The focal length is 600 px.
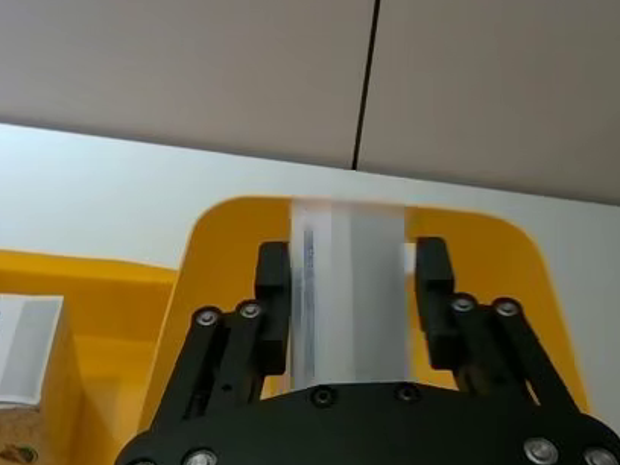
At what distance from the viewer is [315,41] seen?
446mm

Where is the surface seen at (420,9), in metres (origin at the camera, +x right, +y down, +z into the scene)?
(0.077, -0.156, 0.406)

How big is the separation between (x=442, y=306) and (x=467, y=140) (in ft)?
1.18

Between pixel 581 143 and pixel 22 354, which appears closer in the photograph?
pixel 22 354

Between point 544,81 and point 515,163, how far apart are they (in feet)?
0.28

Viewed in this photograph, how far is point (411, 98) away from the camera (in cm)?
46.5

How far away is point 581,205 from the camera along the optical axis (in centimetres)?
54.2

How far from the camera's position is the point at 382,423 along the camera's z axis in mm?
117

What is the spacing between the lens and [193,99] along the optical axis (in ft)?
1.68

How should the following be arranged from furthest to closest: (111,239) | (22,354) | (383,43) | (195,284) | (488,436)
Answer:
1. (111,239)
2. (383,43)
3. (195,284)
4. (22,354)
5. (488,436)

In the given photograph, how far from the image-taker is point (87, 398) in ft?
1.26

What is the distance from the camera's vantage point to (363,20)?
16.65 inches

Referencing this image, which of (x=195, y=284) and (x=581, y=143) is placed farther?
(x=581, y=143)

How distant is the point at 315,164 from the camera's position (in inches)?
21.55

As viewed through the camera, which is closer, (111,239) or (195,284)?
(195,284)

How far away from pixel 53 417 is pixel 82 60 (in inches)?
12.30

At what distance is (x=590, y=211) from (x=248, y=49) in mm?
341

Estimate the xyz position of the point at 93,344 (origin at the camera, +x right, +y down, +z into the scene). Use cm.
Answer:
(-14.3, 7.4, 40.6)

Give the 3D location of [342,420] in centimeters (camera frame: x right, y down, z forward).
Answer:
(0.6, 3.6, 11.8)

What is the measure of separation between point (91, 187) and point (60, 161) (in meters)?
0.04

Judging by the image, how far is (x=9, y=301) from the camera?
0.31 metres

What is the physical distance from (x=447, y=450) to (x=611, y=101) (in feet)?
1.33

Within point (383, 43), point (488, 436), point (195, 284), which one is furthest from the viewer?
point (383, 43)
